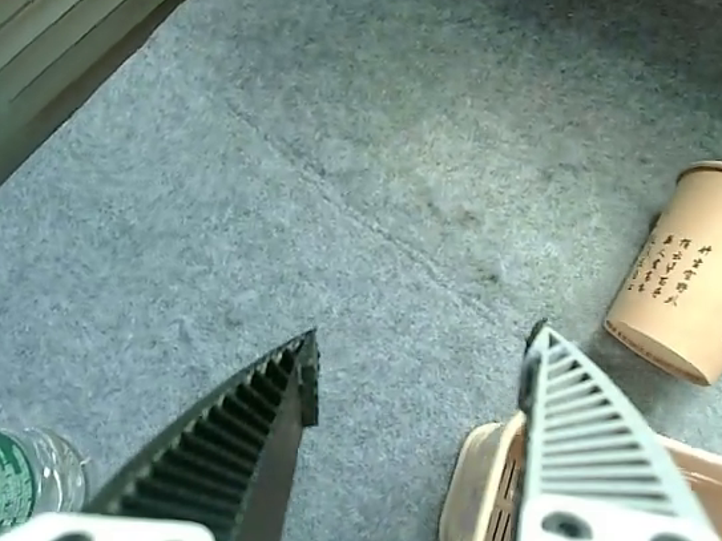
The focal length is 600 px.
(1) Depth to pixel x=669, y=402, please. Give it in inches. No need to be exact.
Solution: 12
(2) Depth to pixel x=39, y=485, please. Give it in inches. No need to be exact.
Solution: 11
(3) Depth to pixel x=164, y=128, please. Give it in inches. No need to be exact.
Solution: 15
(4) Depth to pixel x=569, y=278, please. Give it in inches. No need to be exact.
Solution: 13
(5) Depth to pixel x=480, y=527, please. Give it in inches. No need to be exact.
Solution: 6
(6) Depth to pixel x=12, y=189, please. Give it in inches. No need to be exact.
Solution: 15
